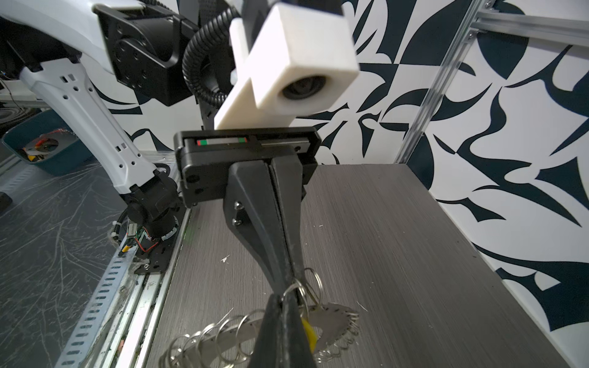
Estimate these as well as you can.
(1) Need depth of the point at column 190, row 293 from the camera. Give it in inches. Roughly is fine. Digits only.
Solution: 16
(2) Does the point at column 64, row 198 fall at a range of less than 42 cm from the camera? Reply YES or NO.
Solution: NO.
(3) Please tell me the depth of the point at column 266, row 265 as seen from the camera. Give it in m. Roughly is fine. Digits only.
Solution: 0.13
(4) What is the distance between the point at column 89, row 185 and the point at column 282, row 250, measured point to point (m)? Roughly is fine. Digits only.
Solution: 0.70
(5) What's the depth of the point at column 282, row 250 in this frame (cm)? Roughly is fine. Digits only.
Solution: 11
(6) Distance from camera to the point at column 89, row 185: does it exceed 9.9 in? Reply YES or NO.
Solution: YES.
